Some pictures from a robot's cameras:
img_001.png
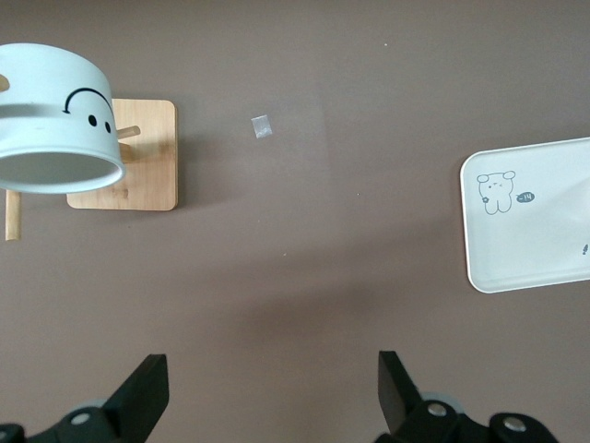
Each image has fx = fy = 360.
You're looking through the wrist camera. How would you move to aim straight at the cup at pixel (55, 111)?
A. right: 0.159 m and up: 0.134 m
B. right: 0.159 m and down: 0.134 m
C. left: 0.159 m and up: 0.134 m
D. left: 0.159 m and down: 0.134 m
C. left: 0.159 m and up: 0.134 m
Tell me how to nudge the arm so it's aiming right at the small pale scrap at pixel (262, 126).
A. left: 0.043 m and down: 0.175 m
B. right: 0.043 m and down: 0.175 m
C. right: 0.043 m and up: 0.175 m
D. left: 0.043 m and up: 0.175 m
D. left: 0.043 m and up: 0.175 m
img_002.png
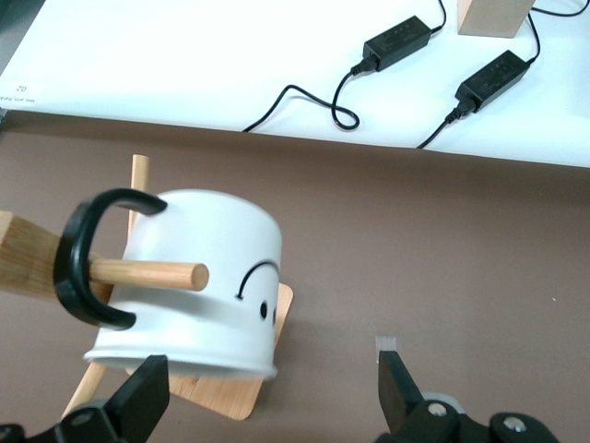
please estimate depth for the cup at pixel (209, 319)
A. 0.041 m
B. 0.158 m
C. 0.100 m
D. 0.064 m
B. 0.158 m
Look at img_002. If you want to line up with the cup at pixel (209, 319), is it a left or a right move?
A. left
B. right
A. left
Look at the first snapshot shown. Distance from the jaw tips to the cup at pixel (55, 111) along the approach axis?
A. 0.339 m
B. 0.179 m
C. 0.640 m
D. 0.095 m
D. 0.095 m
